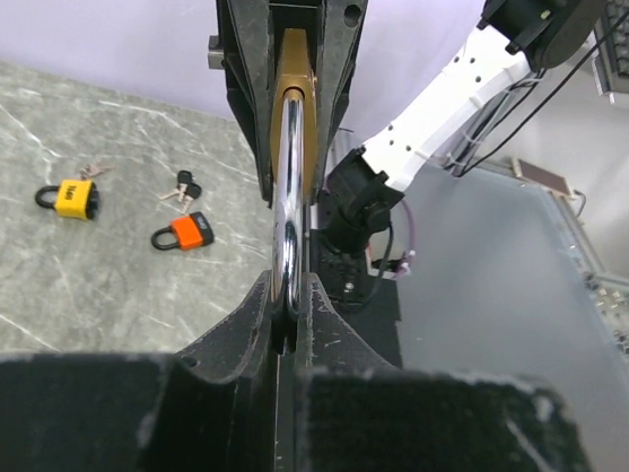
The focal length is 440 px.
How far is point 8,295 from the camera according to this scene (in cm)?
44.7

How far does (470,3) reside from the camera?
2.200ft

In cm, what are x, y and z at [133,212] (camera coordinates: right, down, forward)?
(-23.2, -3.0, 56.4)

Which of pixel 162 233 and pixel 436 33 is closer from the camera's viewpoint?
pixel 162 233

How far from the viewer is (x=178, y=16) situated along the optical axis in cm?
67.1

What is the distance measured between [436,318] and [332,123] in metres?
0.468

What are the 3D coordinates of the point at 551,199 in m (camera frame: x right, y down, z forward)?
(0.498, -0.077, 0.925)

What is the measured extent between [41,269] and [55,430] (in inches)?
20.71

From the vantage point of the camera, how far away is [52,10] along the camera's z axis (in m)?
0.662

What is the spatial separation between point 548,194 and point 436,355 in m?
0.554

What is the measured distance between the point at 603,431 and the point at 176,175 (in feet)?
2.191

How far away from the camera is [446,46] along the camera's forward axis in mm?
720

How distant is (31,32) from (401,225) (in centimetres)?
66.5

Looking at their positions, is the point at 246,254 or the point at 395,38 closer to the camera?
the point at 246,254

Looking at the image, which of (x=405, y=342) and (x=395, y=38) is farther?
(x=395, y=38)

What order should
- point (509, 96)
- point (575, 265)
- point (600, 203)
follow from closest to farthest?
point (509, 96)
point (575, 265)
point (600, 203)

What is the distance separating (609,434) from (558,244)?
0.356 m

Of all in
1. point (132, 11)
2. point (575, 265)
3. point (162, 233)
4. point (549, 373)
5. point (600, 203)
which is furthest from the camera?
point (600, 203)

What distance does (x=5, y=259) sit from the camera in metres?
0.470

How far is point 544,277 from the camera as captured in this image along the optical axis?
74.7 centimetres

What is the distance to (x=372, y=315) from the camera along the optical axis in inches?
22.56

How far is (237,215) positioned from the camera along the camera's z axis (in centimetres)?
61.9

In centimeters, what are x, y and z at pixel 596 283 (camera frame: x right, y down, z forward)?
(48.7, 8.3, 76.1)
